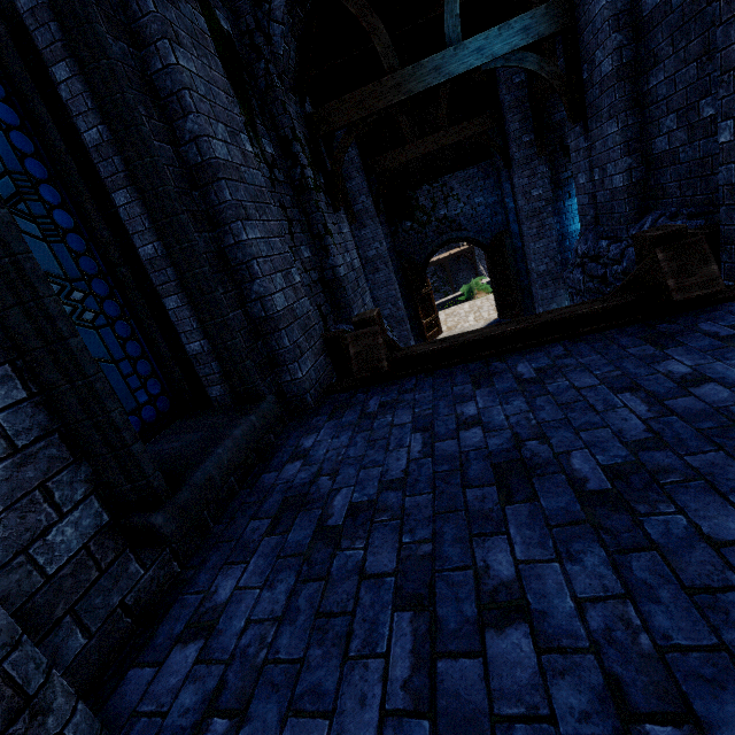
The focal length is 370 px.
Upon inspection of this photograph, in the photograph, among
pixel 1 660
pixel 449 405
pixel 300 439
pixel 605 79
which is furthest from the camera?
pixel 605 79

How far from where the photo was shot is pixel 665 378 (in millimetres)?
2611

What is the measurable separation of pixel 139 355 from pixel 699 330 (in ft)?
15.2

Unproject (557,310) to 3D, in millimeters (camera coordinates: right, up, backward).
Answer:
(2052, 614, -3967)

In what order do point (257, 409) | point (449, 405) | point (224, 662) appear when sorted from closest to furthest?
point (224, 662)
point (257, 409)
point (449, 405)

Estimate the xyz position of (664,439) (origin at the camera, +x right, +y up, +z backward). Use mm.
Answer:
(1676, -405, -2074)

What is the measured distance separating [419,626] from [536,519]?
0.77m

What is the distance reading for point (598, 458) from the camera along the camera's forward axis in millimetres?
2092

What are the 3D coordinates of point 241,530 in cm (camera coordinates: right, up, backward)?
(-86, -112, -252)

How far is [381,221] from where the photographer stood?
14625 millimetres

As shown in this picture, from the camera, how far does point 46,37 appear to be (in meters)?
2.36

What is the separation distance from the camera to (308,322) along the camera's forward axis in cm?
452

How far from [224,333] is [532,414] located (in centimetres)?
247

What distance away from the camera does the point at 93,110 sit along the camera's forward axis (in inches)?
97.6

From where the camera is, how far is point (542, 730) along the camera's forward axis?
3.67ft

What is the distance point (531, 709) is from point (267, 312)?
3465 millimetres

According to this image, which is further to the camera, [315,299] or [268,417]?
[315,299]

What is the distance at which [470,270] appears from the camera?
3938 cm

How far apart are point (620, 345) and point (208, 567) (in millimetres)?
3704

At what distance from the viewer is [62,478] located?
71.3 inches

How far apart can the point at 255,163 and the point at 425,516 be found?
4.08 metres

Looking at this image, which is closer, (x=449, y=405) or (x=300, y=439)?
(x=449, y=405)

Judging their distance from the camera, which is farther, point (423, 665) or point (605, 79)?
point (605, 79)
